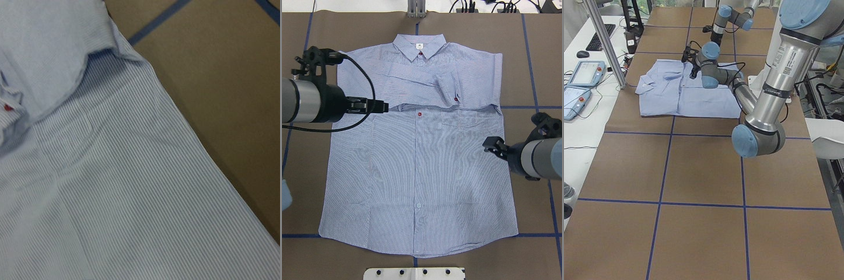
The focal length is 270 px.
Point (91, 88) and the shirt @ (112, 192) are 11.0 cm apart.
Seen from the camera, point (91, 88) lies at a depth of 28.5 cm.
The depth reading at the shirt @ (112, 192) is 26.1 cm.
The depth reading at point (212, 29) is 25.2 cm.
